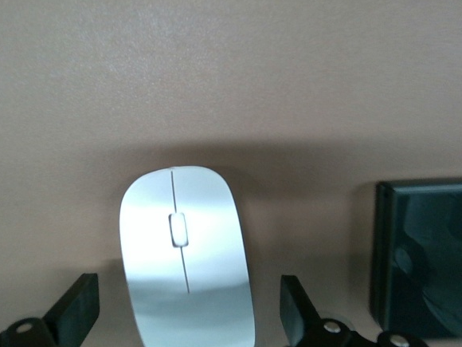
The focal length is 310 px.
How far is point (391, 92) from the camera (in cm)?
15.5
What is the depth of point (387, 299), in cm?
16.6
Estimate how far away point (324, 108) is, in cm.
15.6
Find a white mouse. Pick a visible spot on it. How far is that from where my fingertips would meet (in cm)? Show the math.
Where the fingertips would meet: at (190, 282), depth ≈ 16.4 cm
White mouse: at (185, 258), depth ≈ 14.9 cm
Ahead = object depth - fingertip depth = 14.9 - 16.4 = -1.5 cm
Right of the fingertips ≈ -0.1 cm
Down from the fingertips ≈ -1.8 cm
Distance = √(ahead² + right² + down²) = √((-1.5)² + (-0.1)² + (-1.8)²) = 2.3 cm
